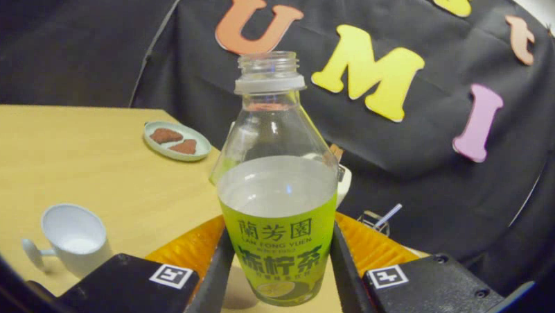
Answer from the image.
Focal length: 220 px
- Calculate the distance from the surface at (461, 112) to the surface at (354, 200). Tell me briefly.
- roughly 50.3 cm
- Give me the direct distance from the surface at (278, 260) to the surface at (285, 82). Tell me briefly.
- Straight line: 10.6 cm.
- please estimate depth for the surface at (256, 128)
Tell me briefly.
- Maybe 10.2 cm.
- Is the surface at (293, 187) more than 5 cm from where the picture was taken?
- yes
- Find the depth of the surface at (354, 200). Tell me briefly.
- Depth: 69.2 cm.
